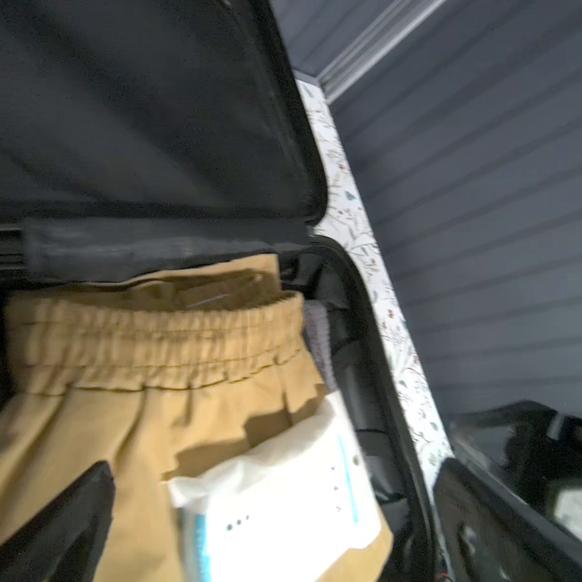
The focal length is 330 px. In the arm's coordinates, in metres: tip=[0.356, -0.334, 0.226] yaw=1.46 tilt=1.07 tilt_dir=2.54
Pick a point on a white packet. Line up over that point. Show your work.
White packet: at (281, 503)
Going straight down, the gripper lands at: (150, 469)
Gap right in the image ~ 0.084 m
Gap up in the image ~ -0.021 m
Image right, in the arm's axes = (cos(yaw), sin(yaw)) = (cos(1.46), sin(1.46)) = (0.111, 0.994)
Image up, in the arm's axes = (-sin(yaw), cos(yaw)) = (-0.994, 0.111)
Move = gap right * image right + gap up * image up = 0.084 * (0.111, 0.994) + (-0.021) * (-0.994, 0.111) = (0.030, 0.081) m
Goal = tip + move = (0.356, -0.334) + (0.030, 0.081) = (0.386, -0.253) m
Length of the move = sqrt(0.030**2 + 0.081**2) = 0.086 m
Lined up before the move (within 0.02 m)? 0.086 >= 0.02, so no
